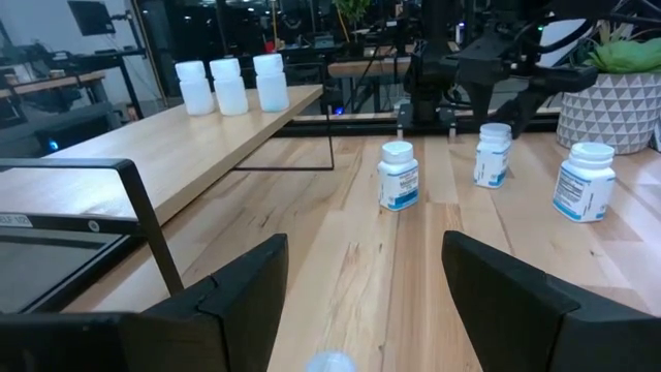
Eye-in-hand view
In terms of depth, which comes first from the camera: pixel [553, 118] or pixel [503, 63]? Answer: pixel [503, 63]
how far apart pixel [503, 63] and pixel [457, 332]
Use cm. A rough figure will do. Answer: 28
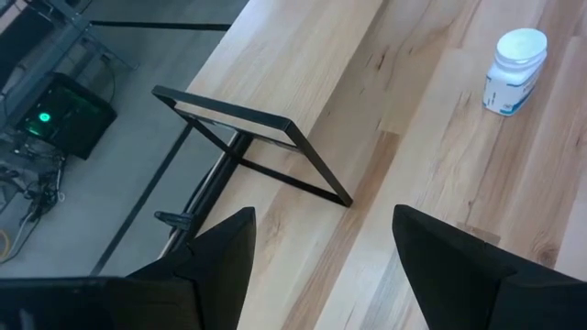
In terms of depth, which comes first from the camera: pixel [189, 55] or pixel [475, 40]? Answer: pixel [475, 40]
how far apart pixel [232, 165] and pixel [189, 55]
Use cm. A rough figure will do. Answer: 233
